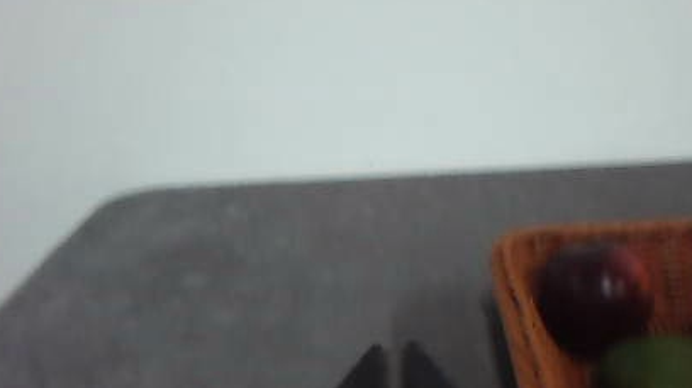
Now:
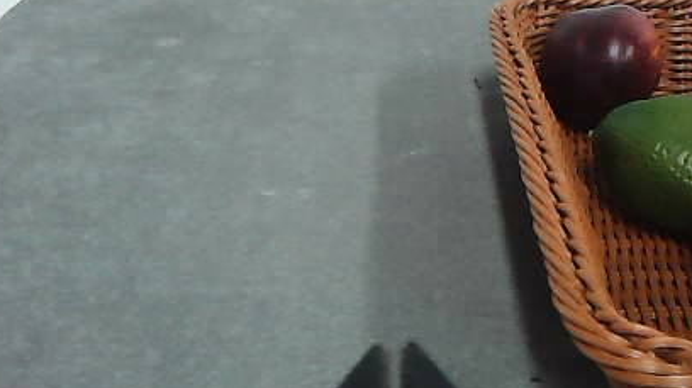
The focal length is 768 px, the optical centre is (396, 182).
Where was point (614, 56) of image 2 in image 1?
[607, 291]
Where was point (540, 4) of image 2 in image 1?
[535, 240]
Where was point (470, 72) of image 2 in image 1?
[477, 297]
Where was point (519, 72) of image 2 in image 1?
[518, 311]
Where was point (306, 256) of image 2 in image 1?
out of view
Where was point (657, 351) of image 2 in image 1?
out of view
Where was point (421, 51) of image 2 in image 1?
[430, 276]
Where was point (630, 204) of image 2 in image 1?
out of view
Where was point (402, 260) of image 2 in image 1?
out of view
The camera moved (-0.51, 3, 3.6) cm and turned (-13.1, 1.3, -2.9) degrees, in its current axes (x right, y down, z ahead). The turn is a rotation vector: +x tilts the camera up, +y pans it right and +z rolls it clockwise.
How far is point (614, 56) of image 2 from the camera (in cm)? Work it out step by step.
Same point in image 1: (607, 291)
Lens distortion: small
Without the rotation = (607, 291) rotated by (13.1, -1.3, 2.9) degrees = (586, 124)
Disparity in y = 124 - 56 = 68 px
Pixels from centre = 124 - 182 = -58 px
Depth = (focal length * move down - pixels from centre * move ahead) / disparity = (768 * 3 - (-58) * 3.6) / 68 = (2304 - (-208.8)) / 68 = 2512.8 / 68 = 37.0 cm
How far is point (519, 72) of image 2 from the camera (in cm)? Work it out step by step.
Same point in image 1: (518, 311)
Lens distortion: small
Without the rotation = (518, 311) rotated by (13.1, -1.3, 2.9) degrees = (497, 140)
Disparity in y = 140 - 72 = 68 px
Pixels from centre = 140 - 182 = -42 px
Depth = (focal length * move down - pixels from centre * move ahead) / disparity = (768 * 3 - (-42) * 3.6) / 68 = (2304 - (-151.2)) / 68 = 2455.2 / 68 = 36.1 cm
